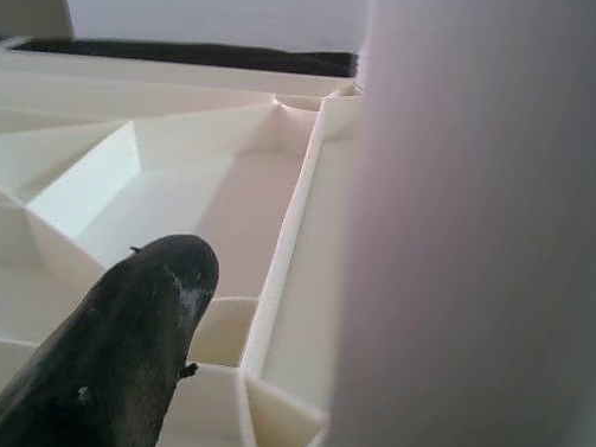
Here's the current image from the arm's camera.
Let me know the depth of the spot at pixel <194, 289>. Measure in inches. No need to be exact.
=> ~3 inches.
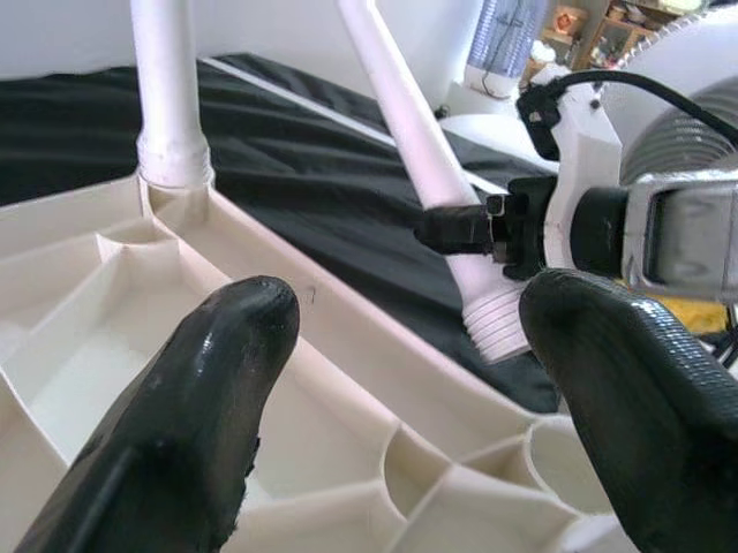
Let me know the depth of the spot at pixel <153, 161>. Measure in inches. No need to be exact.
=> ~13 inches.
